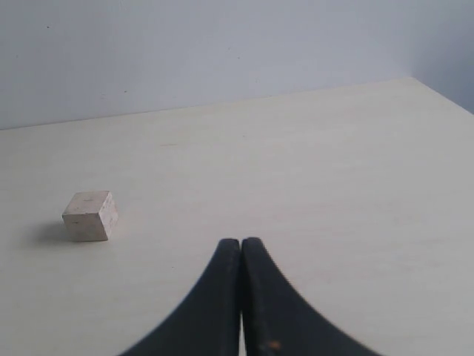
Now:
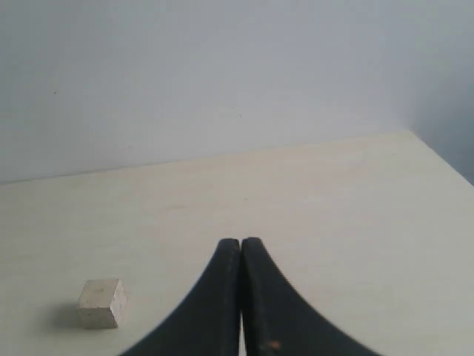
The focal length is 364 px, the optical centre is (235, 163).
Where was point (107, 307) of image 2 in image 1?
[96, 213]
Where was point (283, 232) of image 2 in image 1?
[282, 160]
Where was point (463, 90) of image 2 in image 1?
[465, 33]
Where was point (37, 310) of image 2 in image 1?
[23, 229]
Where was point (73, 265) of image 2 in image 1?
[63, 192]
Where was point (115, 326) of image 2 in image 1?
[106, 239]
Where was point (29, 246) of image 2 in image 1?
[18, 179]
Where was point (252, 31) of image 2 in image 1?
out of view
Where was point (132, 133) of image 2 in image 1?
[126, 77]
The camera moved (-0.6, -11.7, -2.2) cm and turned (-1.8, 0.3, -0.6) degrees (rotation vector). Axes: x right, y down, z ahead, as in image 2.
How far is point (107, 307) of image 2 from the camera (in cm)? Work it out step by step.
In image 1: (96, 213)
Lens distortion: small
With the camera's turn undone = (96, 213) rotated by (1.8, -0.3, 0.6) degrees = (94, 200)
Parallax in y = 200 - 307 = -107 px
Pixels from centre = 200 - 163 = 37 px
Depth = (focal length × move down - pixels from centre × move ahead) / parallax = (364 × (-11.7) - 37 × (-2.2)) / (-107) = (-4258.8 - (-81.4)) / (-107) = -4177.4 / (-107) = 39.0 cm
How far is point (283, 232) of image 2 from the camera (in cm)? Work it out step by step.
In image 1: (282, 160)
Lens distortion: small
With the camera's turn undone = (282, 160) rotated by (1.8, -0.3, 0.6) degrees = (280, 149)
Parallax in y = 149 - 232 = -83 px
Pixels from centre = 149 - 163 = -14 px
Depth = (focal length × move down - pixels from centre × move ahead) / parallax = (364 × (-11.7) - (-14) × (-2.2)) / (-83) = (-4258.8 - 30.8) / (-83) = -4289.6 / (-83) = 51.7 cm
